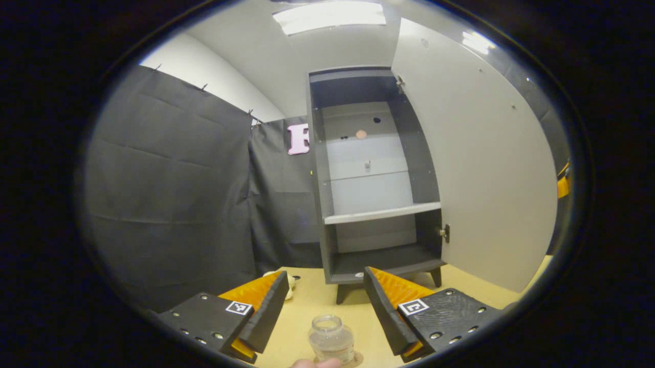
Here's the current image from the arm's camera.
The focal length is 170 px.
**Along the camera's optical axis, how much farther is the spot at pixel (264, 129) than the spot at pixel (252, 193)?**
21 cm

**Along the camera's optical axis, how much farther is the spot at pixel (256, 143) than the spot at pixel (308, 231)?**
26 cm

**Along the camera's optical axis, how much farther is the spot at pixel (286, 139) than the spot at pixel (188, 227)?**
69 cm

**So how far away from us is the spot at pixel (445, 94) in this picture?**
27 cm

